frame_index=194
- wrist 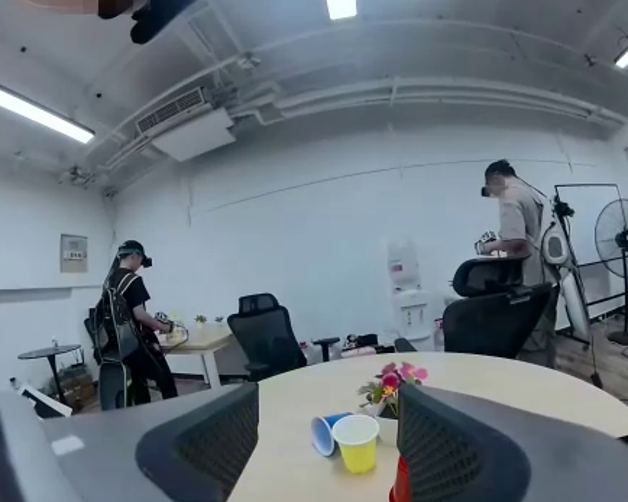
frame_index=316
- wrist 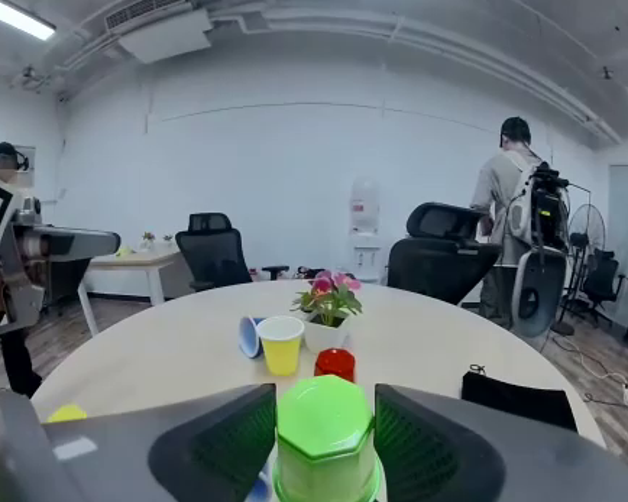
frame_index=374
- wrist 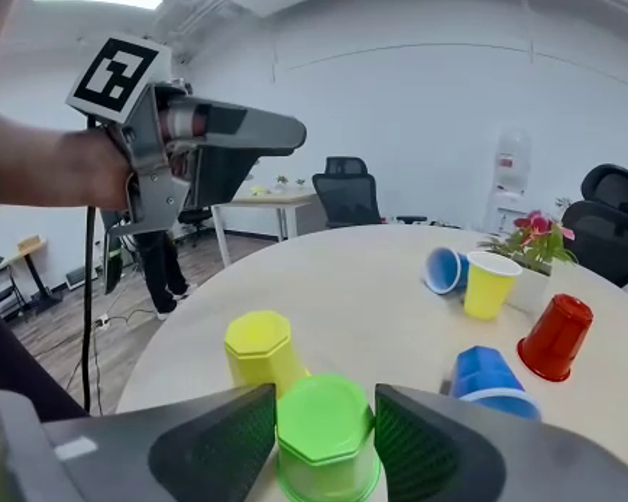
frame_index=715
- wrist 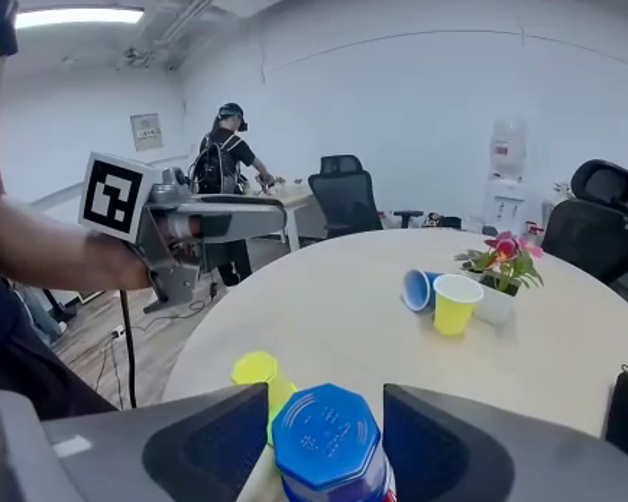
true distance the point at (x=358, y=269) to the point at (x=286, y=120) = 2.41 meters.
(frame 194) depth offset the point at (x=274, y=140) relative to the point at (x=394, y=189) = 0.37 meters.
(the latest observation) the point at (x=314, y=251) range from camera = 0.67 meters.
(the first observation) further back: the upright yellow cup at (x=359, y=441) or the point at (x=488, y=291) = The point at (x=488, y=291).
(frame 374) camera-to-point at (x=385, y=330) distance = 0.24 meters.
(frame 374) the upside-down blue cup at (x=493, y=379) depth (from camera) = 0.10 meters.
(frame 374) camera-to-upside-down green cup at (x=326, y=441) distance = 0.08 meters.
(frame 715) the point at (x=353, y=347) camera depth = 0.30 meters.
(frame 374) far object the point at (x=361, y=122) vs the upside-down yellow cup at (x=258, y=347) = The point at (x=361, y=122).
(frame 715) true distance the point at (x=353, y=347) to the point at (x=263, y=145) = 2.81 meters.
